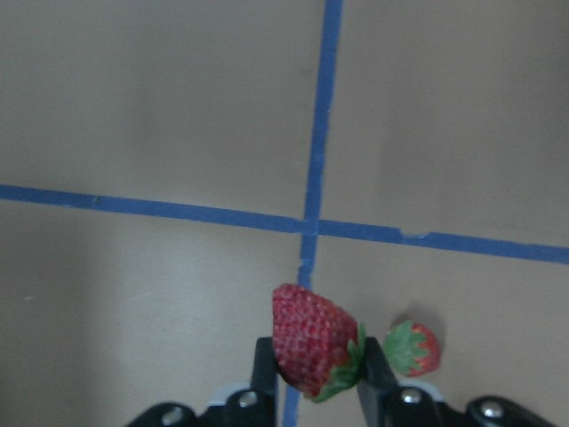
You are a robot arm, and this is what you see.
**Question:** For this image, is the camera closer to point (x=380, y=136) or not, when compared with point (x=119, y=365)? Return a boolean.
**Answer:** true

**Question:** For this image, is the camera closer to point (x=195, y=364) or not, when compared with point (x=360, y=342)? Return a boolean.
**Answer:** false

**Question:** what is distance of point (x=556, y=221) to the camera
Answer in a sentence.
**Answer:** The distance between the camera and point (x=556, y=221) comes out to 23.7 cm.

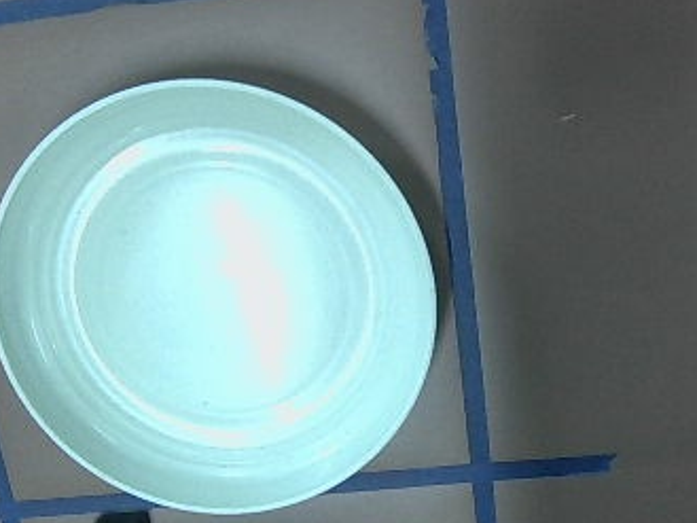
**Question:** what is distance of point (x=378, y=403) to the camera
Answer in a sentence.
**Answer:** The distance between the camera and point (x=378, y=403) comes out to 44.2 cm.

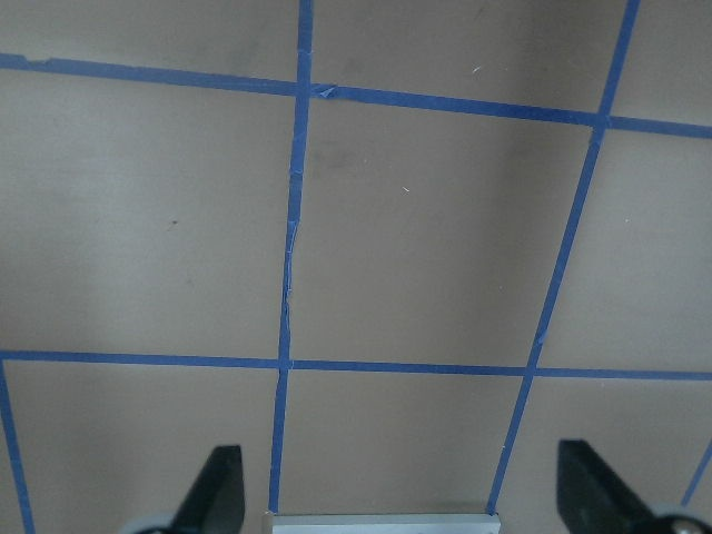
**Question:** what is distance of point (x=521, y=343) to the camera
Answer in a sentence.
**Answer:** The distance between the camera and point (x=521, y=343) comes out to 48.6 cm.

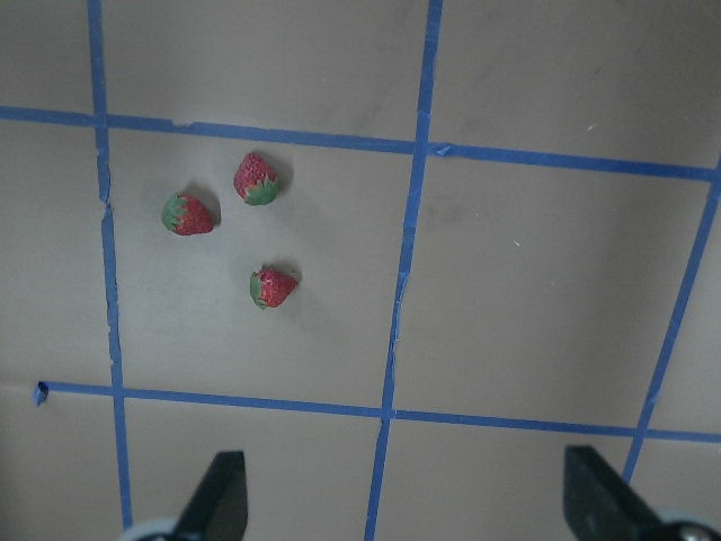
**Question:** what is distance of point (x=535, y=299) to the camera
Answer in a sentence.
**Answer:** The distance between the camera and point (x=535, y=299) comes out to 44.0 cm.

